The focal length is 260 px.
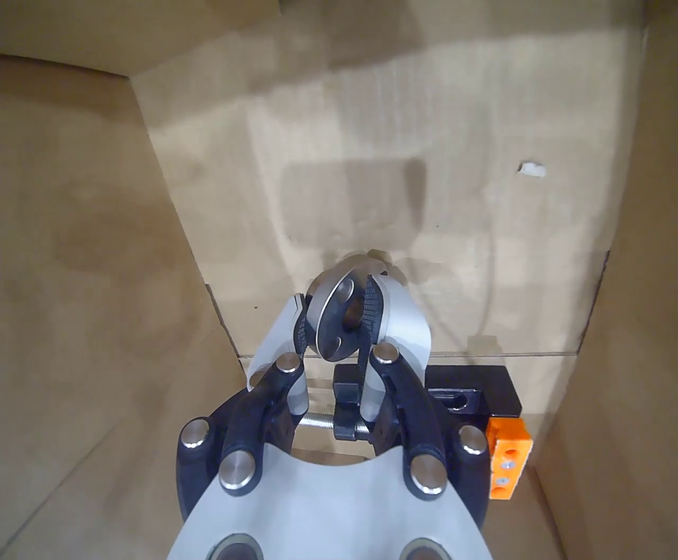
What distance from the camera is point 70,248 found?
108mm

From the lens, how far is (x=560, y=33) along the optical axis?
0.310ft

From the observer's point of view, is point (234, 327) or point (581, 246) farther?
point (234, 327)

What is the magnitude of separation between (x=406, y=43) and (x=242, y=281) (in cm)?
15.5

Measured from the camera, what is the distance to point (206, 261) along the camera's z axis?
0.17 m

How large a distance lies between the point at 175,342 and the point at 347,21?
18.9cm

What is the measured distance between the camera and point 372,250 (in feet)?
0.49

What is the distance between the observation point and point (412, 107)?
11.7 cm

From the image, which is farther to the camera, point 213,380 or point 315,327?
point 213,380

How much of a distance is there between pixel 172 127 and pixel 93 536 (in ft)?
0.66

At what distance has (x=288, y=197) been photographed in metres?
0.14

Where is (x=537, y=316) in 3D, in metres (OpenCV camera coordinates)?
(0.123, 0.021, 0.153)

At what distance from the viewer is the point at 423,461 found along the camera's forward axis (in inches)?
2.46

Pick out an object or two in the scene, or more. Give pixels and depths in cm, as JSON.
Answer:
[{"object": "round metal disc", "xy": [329, 331], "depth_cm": 11.8}]

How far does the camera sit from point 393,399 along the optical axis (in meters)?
0.08

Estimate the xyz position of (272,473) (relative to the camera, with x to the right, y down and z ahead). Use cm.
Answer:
(-1.5, 4.7, 6.4)

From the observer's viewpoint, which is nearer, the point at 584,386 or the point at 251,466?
the point at 251,466

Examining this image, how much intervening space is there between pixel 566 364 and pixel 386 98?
0.19 meters
